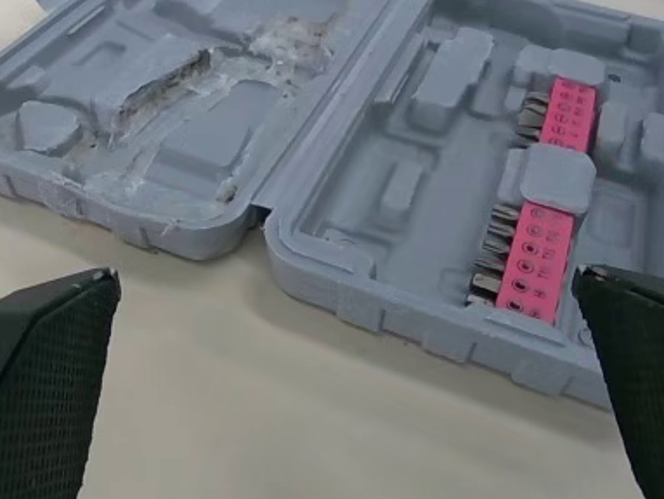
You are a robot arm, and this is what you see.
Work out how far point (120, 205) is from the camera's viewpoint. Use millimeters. 203 millimeters
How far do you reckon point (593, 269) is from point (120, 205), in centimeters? 14.7 centimeters
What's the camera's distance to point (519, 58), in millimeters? 282 millimeters
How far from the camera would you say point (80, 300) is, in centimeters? 8.6 centimeters
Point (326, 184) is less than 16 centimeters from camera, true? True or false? false
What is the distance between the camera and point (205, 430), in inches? 6.9 inches
